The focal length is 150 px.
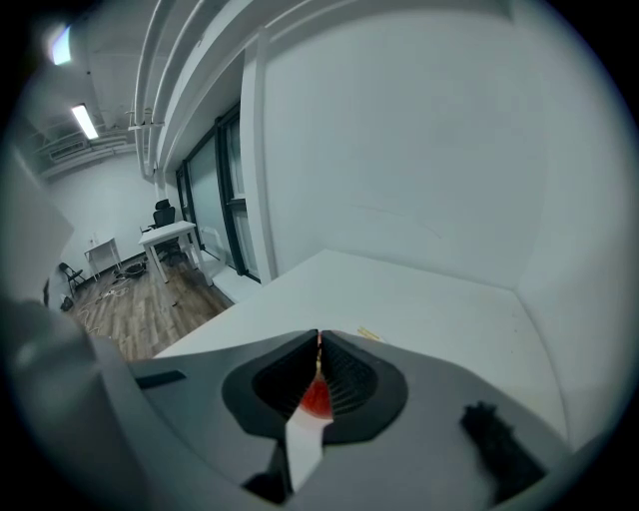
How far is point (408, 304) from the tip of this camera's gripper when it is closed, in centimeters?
24.1

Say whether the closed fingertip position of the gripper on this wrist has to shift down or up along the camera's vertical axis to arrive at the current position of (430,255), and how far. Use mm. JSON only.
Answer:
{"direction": "up", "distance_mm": 53}

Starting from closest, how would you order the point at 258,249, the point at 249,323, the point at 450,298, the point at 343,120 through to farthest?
the point at 249,323 → the point at 450,298 → the point at 343,120 → the point at 258,249

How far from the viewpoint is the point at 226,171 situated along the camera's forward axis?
119.0 centimetres

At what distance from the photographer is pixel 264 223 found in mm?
662

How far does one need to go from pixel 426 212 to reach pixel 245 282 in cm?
166.4

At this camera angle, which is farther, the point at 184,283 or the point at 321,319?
the point at 184,283

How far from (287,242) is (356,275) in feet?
1.30

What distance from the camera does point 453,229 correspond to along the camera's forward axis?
0.980 feet

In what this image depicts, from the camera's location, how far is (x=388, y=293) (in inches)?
11.68

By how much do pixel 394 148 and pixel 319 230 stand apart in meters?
0.35

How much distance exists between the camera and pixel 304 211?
54.6 cm

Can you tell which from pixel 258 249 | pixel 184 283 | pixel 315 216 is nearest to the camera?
pixel 315 216

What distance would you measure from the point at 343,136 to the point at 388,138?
130 millimetres

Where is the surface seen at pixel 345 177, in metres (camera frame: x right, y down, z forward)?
(0.074, -0.233, 0.411)

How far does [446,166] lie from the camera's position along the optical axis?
0.26 meters

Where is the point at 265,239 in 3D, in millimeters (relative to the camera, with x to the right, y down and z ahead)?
(-267, -81, 691)

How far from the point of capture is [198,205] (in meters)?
2.02

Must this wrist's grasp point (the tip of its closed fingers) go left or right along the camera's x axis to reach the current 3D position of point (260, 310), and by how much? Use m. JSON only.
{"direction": "left", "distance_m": 0.109}

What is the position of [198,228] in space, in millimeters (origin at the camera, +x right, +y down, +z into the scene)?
(-2301, -524, 2341)

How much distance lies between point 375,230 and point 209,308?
1.59 m

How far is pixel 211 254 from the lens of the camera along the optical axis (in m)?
2.29

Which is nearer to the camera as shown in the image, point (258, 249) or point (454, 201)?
point (454, 201)

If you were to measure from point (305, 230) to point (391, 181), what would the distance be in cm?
35.0

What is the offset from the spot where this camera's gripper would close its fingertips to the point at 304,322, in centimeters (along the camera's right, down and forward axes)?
(-2.1, 6.0, 13.3)

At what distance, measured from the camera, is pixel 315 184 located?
0.48 metres

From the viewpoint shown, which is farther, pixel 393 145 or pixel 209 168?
pixel 209 168
